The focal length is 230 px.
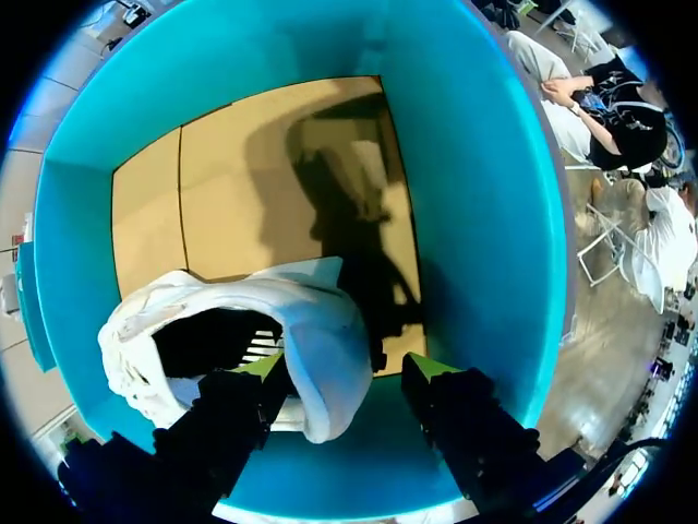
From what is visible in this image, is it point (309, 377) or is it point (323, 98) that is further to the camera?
point (323, 98)

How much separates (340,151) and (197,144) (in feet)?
0.486

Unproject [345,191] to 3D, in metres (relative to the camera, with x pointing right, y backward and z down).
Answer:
(-0.002, -0.177, -0.060)

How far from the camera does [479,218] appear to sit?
86 mm

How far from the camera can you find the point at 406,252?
18.0cm

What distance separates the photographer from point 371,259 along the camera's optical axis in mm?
181

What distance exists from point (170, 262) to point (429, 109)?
25.4cm

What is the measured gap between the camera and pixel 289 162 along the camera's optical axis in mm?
175

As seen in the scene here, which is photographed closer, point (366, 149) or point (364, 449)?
point (364, 449)

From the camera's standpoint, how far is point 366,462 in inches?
3.87

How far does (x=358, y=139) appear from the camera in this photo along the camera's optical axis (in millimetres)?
172

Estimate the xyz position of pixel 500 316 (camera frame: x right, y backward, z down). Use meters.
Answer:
(0.063, -0.079, 0.020)

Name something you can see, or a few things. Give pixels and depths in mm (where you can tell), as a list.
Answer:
- white heel collar (317, 329)
- teal wall (469, 164): 83 mm

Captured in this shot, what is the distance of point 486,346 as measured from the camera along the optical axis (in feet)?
0.293

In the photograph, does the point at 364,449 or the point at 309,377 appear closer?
the point at 309,377

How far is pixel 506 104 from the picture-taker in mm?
47

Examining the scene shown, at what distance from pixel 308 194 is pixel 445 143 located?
4.49 inches

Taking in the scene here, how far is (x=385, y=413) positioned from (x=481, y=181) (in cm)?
16.0
